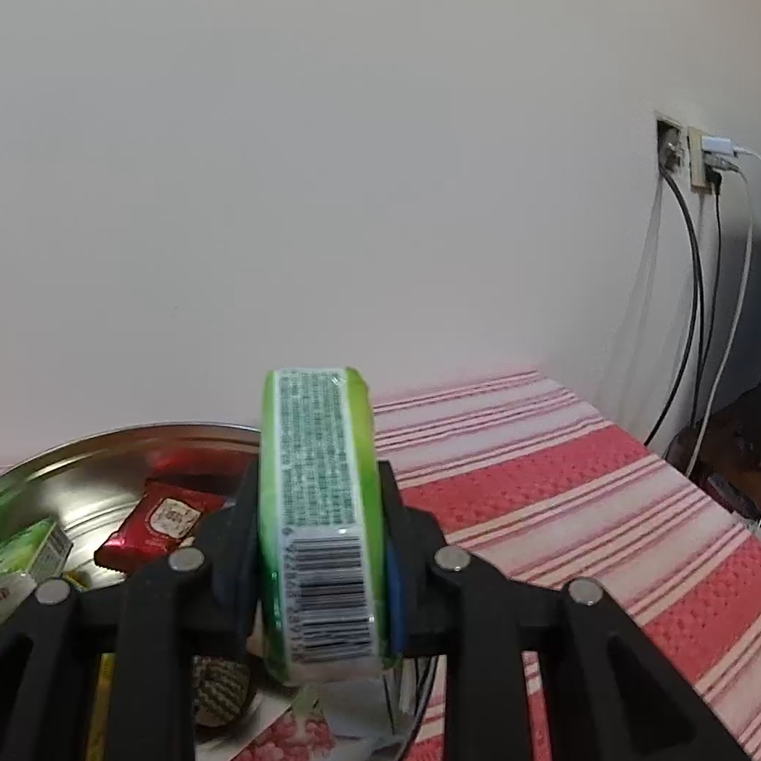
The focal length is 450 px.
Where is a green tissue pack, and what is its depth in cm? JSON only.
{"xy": [322, 521], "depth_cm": 9.3}
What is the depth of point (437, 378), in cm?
43.2
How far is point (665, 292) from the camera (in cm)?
47.5
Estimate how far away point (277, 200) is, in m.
0.325
